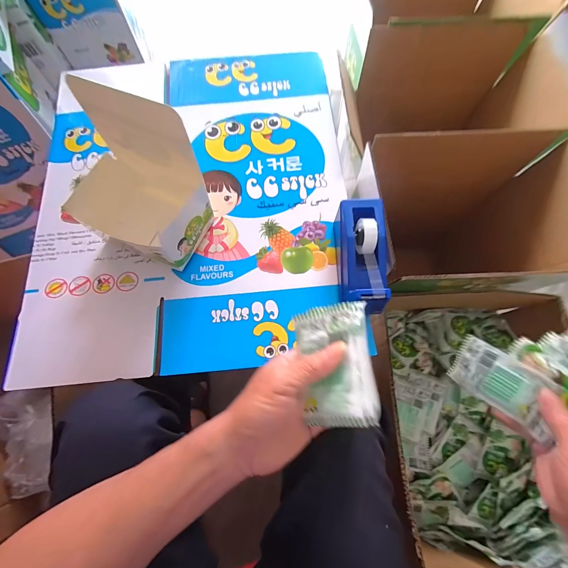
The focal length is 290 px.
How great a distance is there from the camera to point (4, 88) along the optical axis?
2.246ft

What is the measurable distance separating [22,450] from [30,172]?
693 millimetres

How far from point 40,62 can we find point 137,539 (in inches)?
53.91

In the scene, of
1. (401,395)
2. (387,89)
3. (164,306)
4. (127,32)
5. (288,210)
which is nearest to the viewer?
(164,306)

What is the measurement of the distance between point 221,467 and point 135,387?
0.17 meters

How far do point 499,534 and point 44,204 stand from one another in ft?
3.20

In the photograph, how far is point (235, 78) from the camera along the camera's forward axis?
57.6 cm

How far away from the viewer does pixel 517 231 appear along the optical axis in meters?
0.55

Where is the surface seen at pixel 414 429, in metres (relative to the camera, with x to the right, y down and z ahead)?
(0.242, 0.272, 0.551)

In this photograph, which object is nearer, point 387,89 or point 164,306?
point 164,306

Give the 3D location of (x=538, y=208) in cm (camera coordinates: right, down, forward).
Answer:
(44.5, -13.3, 51.8)

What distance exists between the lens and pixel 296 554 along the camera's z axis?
30.5cm

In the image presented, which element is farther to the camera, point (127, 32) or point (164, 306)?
point (127, 32)

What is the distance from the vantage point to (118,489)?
253mm

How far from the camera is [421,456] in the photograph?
21.32 inches

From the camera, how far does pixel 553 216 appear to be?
1.626 feet

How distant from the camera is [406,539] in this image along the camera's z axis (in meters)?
0.39

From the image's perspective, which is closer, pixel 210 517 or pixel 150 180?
pixel 150 180

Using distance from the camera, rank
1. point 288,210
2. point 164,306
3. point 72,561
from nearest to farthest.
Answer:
point 72,561, point 164,306, point 288,210

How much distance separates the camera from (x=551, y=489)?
308 mm

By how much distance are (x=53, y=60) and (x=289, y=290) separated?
124.5cm

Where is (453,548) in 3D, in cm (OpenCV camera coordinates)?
(28.8, 45.2, 50.4)

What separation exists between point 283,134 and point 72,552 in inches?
23.23
